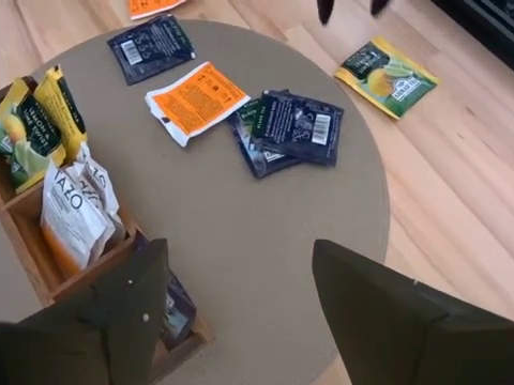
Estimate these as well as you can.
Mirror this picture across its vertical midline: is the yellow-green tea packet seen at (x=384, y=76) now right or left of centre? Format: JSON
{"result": "left"}

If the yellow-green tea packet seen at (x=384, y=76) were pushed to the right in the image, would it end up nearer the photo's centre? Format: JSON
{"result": "no"}

